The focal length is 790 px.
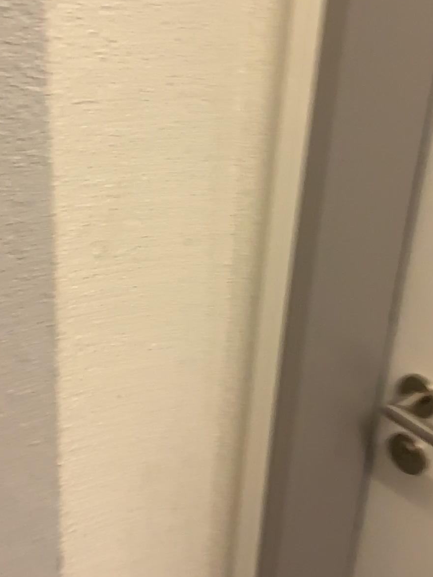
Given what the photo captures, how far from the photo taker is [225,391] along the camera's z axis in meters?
0.98

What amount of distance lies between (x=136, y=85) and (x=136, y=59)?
0.02m

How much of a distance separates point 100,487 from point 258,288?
282 millimetres

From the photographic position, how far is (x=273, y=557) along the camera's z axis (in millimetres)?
1042

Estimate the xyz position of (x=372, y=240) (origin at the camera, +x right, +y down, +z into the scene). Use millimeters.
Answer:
(173, -54, 876)

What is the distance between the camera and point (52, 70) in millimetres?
550

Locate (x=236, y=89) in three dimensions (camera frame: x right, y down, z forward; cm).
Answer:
(2, -20, 79)

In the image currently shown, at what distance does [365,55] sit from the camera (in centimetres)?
74

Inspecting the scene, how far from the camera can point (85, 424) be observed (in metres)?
0.73

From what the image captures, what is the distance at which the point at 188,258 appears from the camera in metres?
0.84

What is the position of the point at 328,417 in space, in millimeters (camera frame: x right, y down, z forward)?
(133, 152, 960)

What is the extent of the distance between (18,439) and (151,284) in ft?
0.61

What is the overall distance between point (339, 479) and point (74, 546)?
396 millimetres

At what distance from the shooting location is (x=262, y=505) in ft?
3.21

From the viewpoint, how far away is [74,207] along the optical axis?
624mm

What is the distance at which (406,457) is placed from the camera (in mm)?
1016

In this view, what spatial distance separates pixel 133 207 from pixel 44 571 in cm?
35
